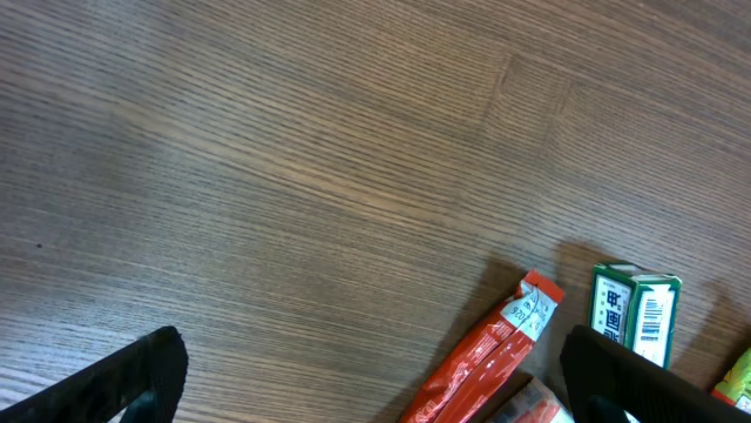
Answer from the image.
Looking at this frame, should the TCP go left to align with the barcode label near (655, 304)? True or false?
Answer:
false
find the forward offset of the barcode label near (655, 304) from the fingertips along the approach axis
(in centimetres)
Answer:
about 7.7 centimetres
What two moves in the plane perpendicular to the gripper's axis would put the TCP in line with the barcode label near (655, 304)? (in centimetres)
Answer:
right: 13.8 centimetres, down: 5.1 centimetres
